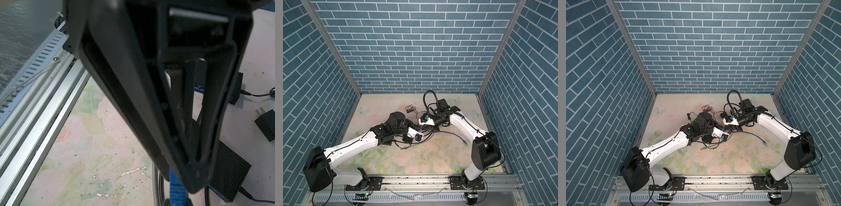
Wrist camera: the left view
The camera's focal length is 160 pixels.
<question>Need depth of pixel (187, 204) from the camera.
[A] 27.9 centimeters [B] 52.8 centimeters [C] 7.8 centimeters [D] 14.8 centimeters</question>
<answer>[C]</answer>
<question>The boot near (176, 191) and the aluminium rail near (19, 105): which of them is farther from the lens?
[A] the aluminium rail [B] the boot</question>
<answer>[A]</answer>
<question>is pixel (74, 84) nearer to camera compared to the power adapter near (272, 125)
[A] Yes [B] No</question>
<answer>[B]</answer>
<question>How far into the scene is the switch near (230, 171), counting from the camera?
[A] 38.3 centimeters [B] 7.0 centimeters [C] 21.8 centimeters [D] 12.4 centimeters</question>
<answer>[C]</answer>
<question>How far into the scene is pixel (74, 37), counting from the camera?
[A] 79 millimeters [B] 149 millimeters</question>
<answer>[A]</answer>
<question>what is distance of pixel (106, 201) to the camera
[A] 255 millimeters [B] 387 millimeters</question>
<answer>[A]</answer>
